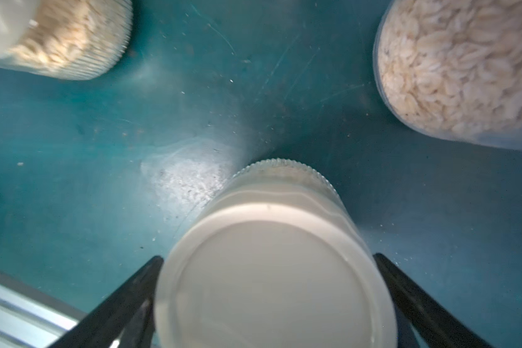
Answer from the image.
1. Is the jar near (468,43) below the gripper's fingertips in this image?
No.
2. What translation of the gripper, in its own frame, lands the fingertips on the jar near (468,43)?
Looks like 6.4 cm to the right, 8.6 cm up and 1.0 cm forward.
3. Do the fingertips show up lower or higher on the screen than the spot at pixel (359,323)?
The fingertips are higher in the image.
